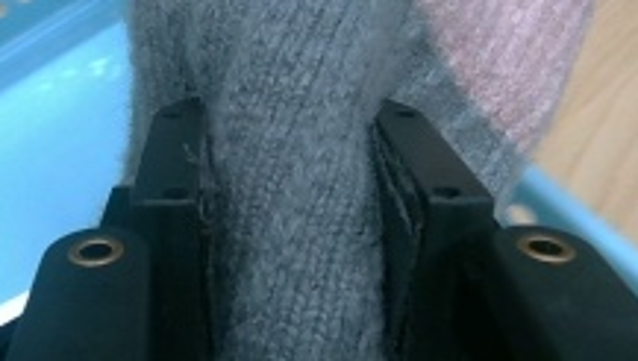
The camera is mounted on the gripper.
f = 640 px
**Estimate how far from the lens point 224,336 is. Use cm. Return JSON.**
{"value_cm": 8.7}

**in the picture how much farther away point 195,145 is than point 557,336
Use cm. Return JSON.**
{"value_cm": 2.8}

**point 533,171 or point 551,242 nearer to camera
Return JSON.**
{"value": "point 551,242"}

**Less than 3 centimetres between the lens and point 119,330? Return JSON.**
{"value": false}

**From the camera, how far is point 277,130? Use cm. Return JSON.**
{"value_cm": 9.2}

